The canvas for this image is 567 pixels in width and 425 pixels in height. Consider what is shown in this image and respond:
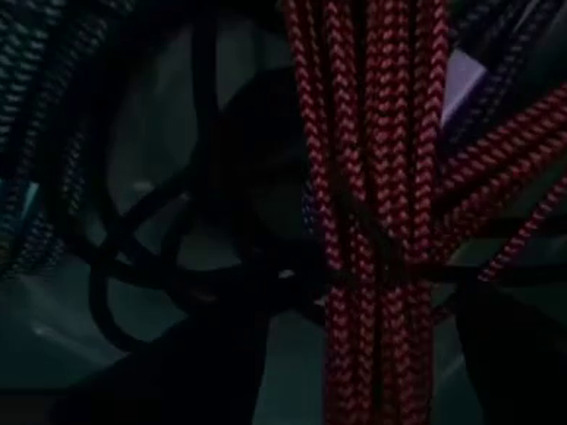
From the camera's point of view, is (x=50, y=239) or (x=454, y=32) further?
(x=50, y=239)

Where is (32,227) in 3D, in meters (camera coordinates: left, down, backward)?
(0.067, 0.004, -0.135)

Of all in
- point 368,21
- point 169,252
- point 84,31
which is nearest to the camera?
point 368,21

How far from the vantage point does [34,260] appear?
0.142 m

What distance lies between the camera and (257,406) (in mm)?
157

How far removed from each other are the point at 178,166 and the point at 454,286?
0.078 meters

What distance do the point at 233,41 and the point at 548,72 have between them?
7.5 centimetres

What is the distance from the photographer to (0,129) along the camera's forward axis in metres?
0.120

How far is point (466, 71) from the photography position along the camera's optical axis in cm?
9.8

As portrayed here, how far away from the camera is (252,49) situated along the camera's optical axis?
117mm

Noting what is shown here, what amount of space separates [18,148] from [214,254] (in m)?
0.056

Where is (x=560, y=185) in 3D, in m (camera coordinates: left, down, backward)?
(-0.062, -0.006, -0.100)

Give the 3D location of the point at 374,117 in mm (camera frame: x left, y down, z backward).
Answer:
(-19, -19, -96)

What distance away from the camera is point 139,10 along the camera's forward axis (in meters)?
0.116

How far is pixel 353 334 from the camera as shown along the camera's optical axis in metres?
0.101

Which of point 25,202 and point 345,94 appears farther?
point 25,202

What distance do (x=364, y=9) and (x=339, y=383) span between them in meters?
0.079

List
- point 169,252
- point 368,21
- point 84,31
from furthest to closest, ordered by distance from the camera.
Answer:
1. point 169,252
2. point 84,31
3. point 368,21

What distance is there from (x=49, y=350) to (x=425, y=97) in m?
0.140

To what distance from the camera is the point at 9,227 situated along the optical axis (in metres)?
0.132

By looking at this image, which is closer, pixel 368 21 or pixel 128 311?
pixel 368 21

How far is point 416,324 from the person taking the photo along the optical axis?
0.099 m

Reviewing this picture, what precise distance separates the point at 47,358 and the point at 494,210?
14.3cm
